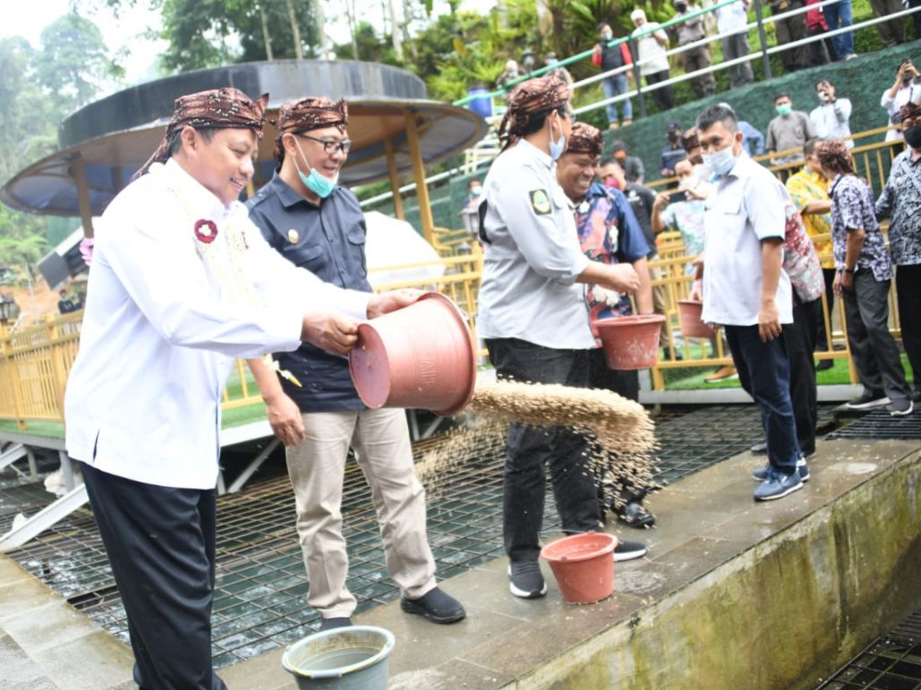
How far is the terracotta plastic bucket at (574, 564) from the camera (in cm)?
286.1
